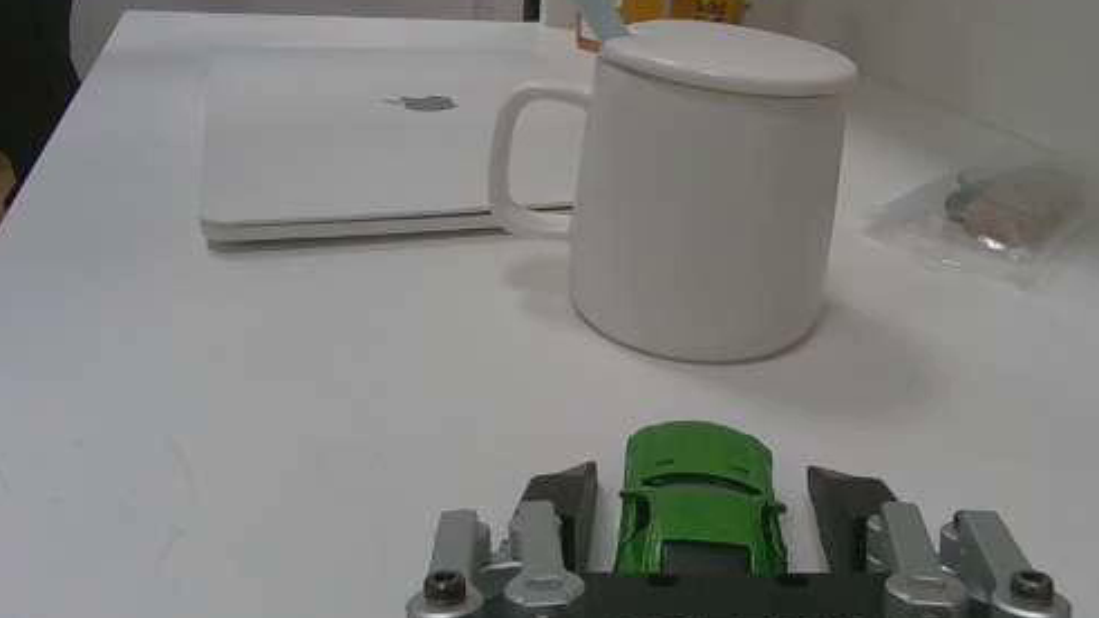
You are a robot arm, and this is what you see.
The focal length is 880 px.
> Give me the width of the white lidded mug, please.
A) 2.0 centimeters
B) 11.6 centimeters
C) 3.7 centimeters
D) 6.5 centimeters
B
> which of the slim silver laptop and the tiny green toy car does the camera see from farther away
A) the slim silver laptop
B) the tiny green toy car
A
